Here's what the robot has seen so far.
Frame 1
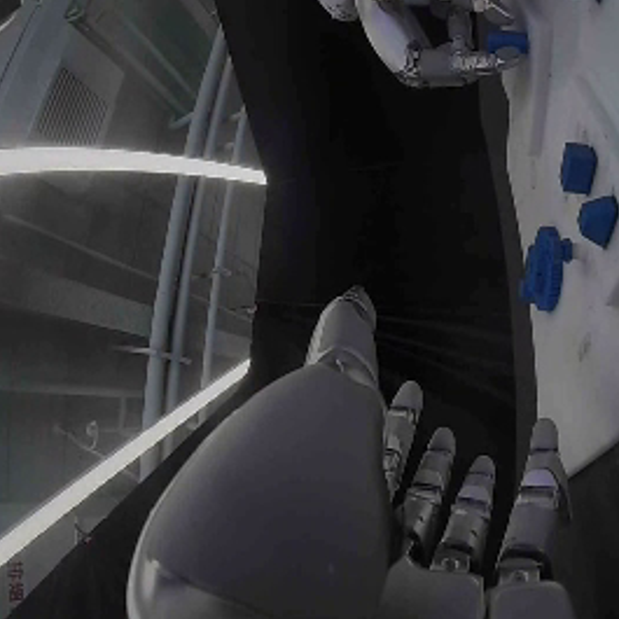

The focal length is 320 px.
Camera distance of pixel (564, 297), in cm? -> roughly 18.5 cm
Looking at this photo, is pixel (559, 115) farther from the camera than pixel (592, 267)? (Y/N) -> Y
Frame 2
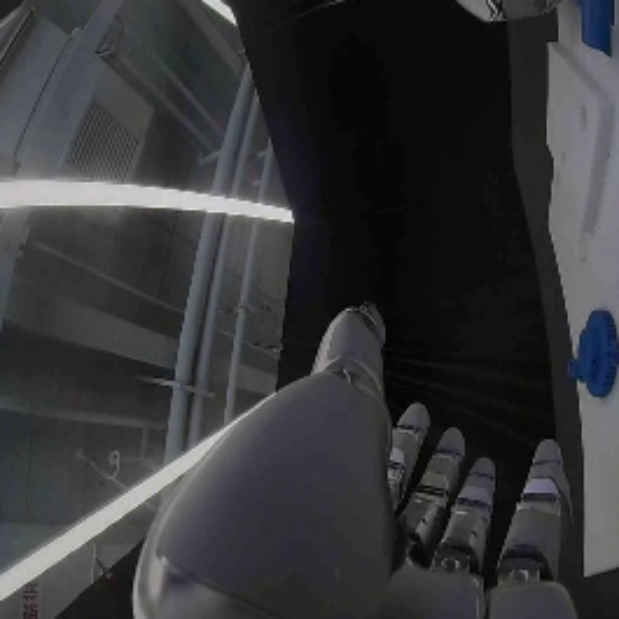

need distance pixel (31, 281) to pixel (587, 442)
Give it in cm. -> roughly 262.1 cm
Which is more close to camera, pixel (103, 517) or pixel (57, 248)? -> pixel (103, 517)
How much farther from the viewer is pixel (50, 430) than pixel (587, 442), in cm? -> roughly 163.8 cm
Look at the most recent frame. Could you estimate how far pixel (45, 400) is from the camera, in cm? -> roughly 181.5 cm
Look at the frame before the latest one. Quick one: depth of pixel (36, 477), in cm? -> roughly 178.0 cm
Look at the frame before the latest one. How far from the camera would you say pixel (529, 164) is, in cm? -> roughly 26.8 cm
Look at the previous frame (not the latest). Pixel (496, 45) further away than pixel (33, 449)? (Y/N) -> N
